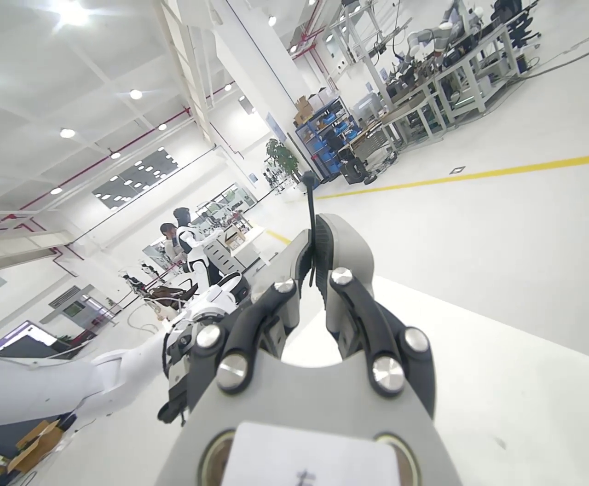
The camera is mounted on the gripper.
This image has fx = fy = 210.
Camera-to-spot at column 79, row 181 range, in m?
5.32
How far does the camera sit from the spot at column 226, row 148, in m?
6.67
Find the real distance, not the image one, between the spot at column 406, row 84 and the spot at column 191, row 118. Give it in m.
6.26
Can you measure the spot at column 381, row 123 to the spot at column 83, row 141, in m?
6.97
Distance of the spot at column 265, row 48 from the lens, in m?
4.54
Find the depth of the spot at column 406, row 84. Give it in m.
3.63
